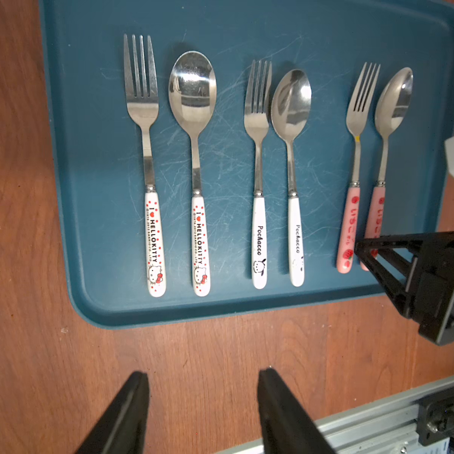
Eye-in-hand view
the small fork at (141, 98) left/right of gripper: left
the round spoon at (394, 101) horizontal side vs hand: right
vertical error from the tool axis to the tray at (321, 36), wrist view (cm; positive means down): -12.7
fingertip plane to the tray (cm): 20.2
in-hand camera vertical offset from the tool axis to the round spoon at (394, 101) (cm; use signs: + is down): -8.0
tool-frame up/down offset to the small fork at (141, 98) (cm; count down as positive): -8.3
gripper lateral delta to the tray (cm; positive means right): +9.8
